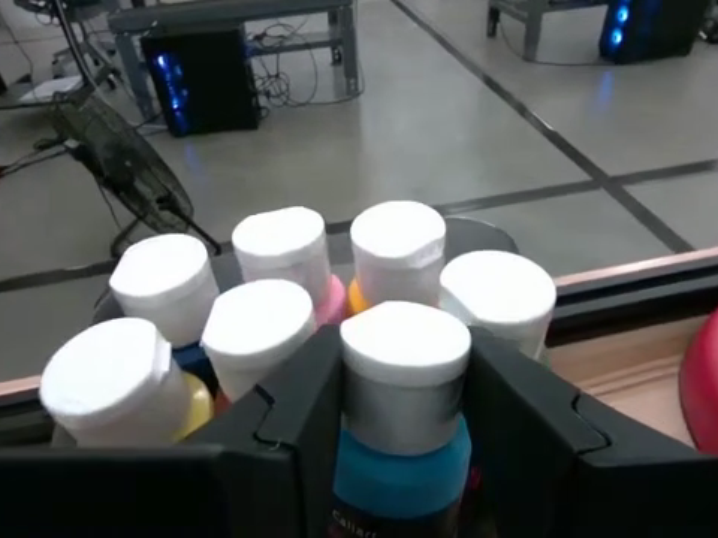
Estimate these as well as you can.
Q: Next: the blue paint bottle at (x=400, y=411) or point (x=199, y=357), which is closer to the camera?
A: It's the blue paint bottle at (x=400, y=411).
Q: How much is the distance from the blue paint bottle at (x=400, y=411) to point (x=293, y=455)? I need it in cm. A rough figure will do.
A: My estimate is 3 cm.
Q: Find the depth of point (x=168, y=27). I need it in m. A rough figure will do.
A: It's about 2.22 m away.
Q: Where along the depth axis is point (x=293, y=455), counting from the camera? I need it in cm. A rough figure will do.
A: Its depth is about 6 cm.
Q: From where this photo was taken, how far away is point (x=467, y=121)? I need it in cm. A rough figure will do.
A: It's about 243 cm away.
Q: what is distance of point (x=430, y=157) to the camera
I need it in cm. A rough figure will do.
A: Depth: 217 cm.
